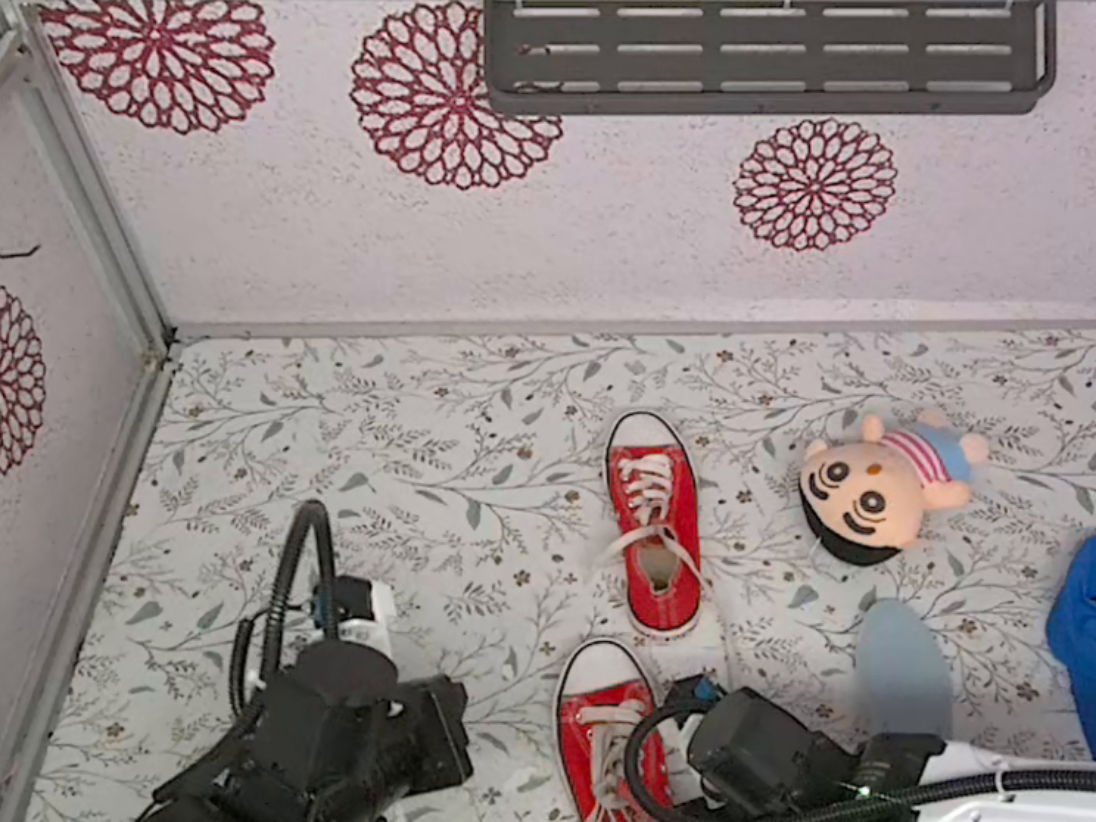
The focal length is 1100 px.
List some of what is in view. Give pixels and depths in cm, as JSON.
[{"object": "cartoon boy plush doll", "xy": [866, 495], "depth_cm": 98.7}]
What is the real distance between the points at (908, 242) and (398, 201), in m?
0.554
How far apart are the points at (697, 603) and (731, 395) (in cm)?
27.6
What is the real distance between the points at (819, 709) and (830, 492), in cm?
19.3
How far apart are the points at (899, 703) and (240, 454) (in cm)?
69.2
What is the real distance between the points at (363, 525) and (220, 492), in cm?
15.9
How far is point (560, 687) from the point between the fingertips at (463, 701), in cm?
14.4
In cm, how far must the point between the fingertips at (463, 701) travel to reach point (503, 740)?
15.2
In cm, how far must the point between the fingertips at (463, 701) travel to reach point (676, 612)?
22.9
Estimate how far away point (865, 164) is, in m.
1.128
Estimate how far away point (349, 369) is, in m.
1.212
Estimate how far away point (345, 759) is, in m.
0.590
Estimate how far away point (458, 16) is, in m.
0.994
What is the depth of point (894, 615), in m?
1.013
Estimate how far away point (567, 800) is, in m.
0.881
